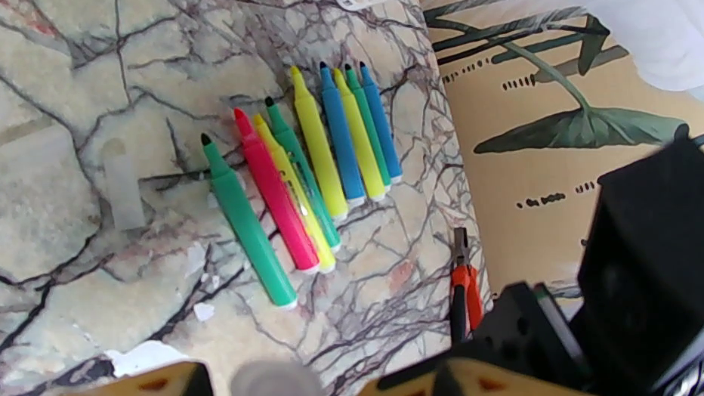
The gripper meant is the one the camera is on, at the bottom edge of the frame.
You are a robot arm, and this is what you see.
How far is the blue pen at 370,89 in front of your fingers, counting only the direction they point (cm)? 38.7 centimetres
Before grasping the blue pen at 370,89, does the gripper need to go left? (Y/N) N
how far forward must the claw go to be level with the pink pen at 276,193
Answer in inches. 8.3 inches
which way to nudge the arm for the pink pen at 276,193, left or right Left
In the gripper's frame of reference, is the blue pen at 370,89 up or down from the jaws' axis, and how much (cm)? 10.0 centimetres down
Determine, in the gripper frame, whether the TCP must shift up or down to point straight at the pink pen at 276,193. Down
